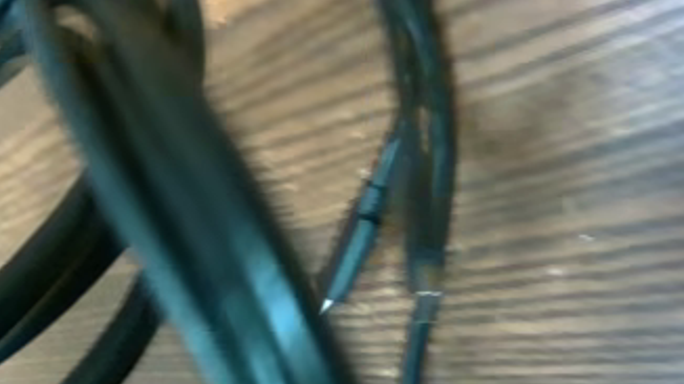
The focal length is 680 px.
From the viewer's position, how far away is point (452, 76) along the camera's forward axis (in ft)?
0.500

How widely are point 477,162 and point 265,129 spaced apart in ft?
0.202

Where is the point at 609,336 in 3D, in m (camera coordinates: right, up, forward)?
(0.051, -0.028, 0.141)

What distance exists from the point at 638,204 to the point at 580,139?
16mm

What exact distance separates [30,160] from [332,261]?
0.544 feet

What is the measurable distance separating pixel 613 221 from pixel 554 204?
1.1 cm

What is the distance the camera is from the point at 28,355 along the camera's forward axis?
312 mm

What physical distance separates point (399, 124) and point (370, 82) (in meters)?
0.013

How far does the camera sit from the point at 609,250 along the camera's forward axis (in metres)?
0.139

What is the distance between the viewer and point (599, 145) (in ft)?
0.449

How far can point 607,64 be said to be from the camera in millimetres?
134

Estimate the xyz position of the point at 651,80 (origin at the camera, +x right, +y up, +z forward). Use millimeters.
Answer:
(52, 19, 130)

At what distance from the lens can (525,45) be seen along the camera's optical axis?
0.466ft

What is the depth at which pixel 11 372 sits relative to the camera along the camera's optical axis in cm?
33.0

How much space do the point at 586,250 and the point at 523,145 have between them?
0.024 m

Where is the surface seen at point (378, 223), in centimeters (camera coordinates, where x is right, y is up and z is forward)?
(0.8, -0.8, 16.9)

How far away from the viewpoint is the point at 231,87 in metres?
0.193

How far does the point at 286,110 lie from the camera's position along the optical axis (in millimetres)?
182
